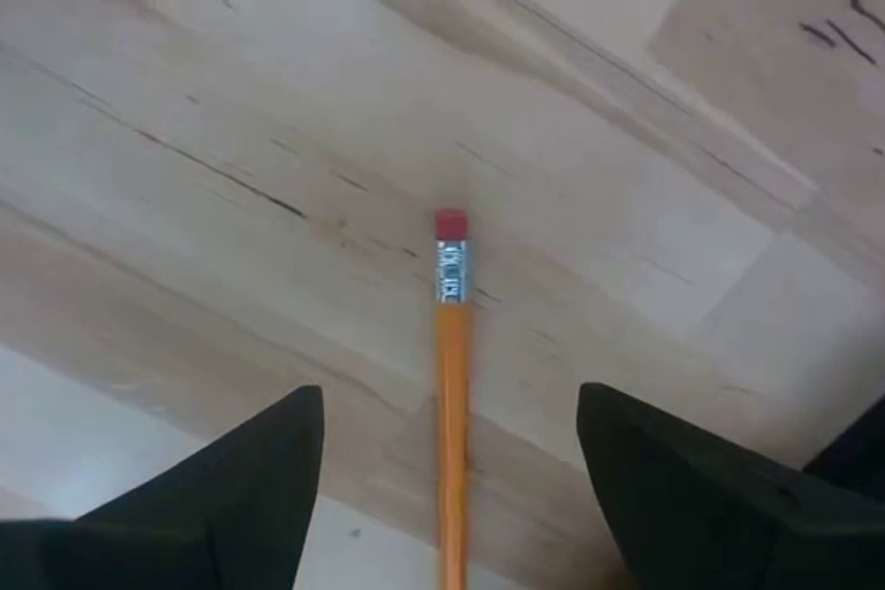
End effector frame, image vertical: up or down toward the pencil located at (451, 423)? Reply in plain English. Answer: Down, in the image.
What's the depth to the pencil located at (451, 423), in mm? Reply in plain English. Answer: It's roughly 140 mm from the lens.
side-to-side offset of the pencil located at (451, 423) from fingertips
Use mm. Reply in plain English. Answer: Something like 3 mm right.
